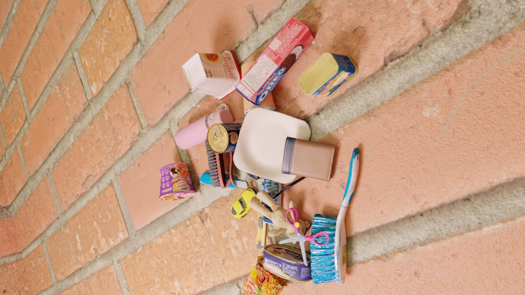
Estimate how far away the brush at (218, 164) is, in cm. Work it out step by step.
Edge pixels: (206, 140), (213, 185)
Actual size across the view ≈ 12.8 cm
Size in pixels = √((213 - 206)² + (185 - 140)²) = 46 px
Focal length ≈ 380 px
Depth = focal length · actual size / size in pixels = 380 · 12.8 / 46 = 105.7 cm
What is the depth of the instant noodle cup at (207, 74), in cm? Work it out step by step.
Edge pixels: (183, 73), (240, 73)
Actual size across the view ≈ 15.0 cm
Size in pixels = 240 - 183 = 57 px
Depth = focal length · actual size / size in pixels = 380 · 15.0 / 57 = 100.0 cm
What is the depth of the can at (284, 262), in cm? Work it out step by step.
Edge pixels: (263, 255), (310, 270)
Actual size across the view ≈ 12.1 cm
Size in pixels = √((310 - 263)² + (270 - 255)²) = 49 px
Depth = focal length · actual size / size in pixels = 380 · 12.1 / 49 = 93.8 cm
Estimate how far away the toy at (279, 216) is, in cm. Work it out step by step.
Edge pixels: (252, 198), (304, 234)
Actual size across the view ≈ 15.5 cm
Size in pixels = √((304 - 252)² + (234 - 198)²) = 63 px
Depth = focal length · actual size / size in pixels = 380 · 15.5 / 63 = 93.5 cm
